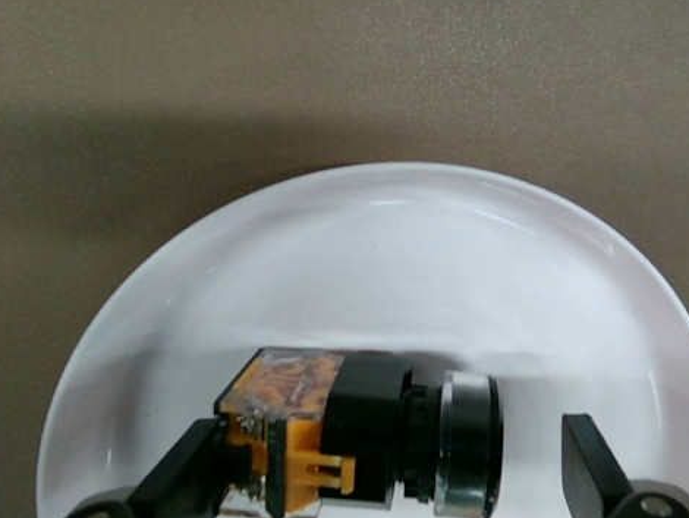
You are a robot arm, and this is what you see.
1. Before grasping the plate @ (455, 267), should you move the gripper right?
Yes
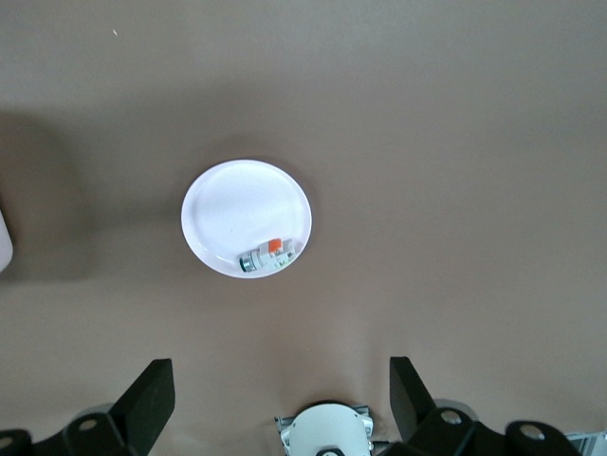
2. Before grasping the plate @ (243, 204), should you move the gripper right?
No
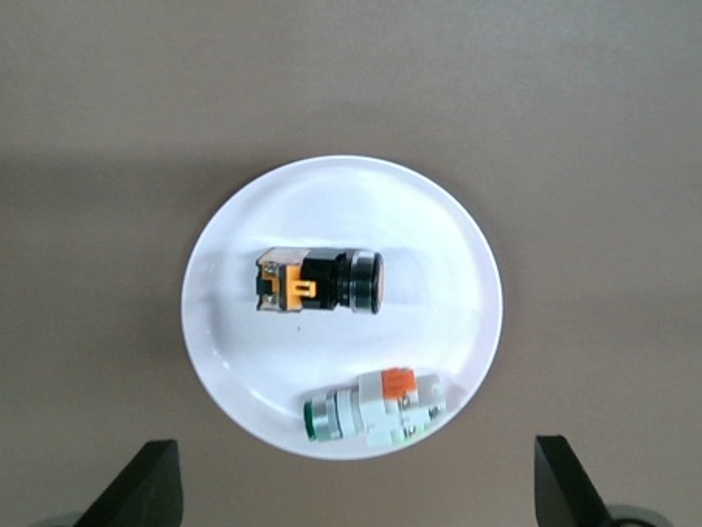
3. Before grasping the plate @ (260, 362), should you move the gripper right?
No
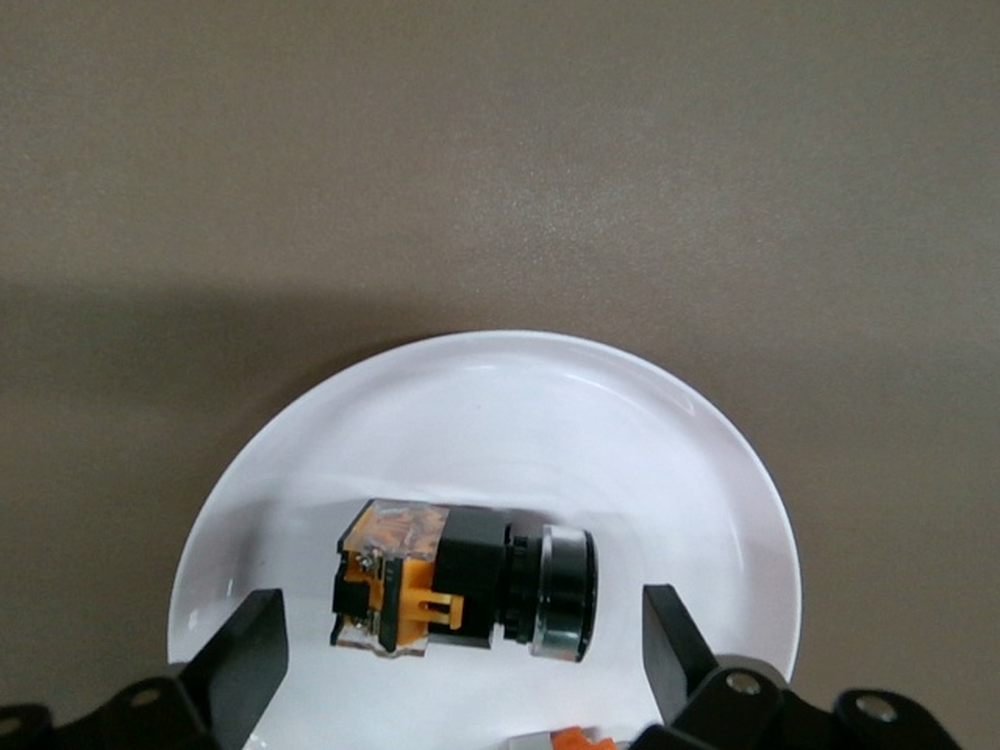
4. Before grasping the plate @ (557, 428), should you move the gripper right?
Yes
